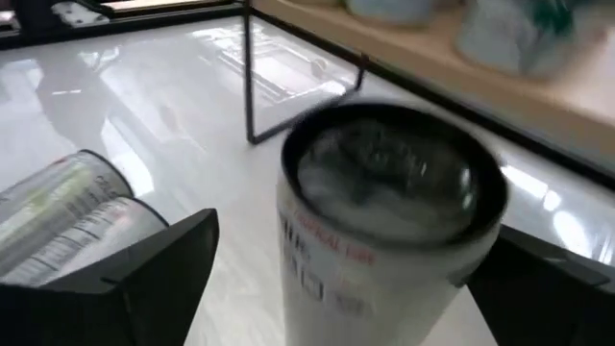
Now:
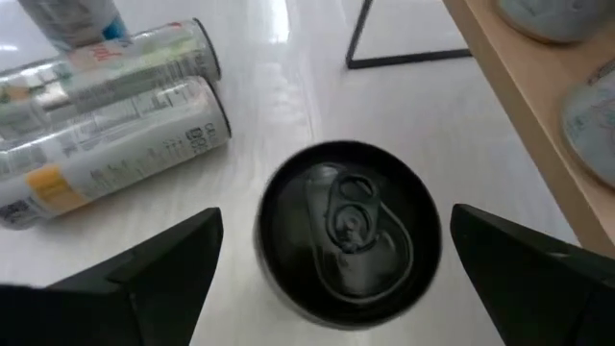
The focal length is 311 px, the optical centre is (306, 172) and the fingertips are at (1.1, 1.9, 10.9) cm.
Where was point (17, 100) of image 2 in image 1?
out of view
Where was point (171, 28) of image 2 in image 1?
[55, 168]
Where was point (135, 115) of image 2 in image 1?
[49, 269]
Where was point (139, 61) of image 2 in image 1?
[25, 215]
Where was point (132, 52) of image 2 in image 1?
[9, 209]
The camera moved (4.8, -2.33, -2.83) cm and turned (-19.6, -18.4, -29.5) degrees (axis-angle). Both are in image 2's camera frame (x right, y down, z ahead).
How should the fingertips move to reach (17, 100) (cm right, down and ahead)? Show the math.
Match in image 1: out of view, so can't triangulate
Estimated depth ≈ 20.1 cm
Right of the camera ≈ -18.9 cm
Down from the camera ≈ -4.7 cm
Offset = (right, down, depth) − fingertips = (-18.9, -4.7, 20.1) − (1.1, 1.9, 10.9) = (-20.0, -6.6, 9.2) cm
Between the fingers? no
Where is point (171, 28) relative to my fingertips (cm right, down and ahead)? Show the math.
Match in image 1: (55, 168)
Lens distortion: small
Without the rotation = (55, 168) rotated by (19.6, 18.4, 29.5) degrees = (224, -25)
Shift in x = 224 − 171 = 53 px
Pixels from centre = 224 − 306 = -82 px
Depth = (focal length × move right − pixels from centre × move ahead) / shift = (311 × 4.8 − (-82) × (-2.83)) / 53 = (1492.8 − 232.06) / 53 = 1260.74 / 53 = 23.8 cm
Right of the camera ≈ -10.5 cm
Down from the camera ≈ -11.1 cm
Offset = (right, down, depth) − fingertips = (-10.5, -11.1, 23.8) − (1.1, 1.9, 10.9) = (-11.6, -13.0, 12.9) cm
Between the fingers? no
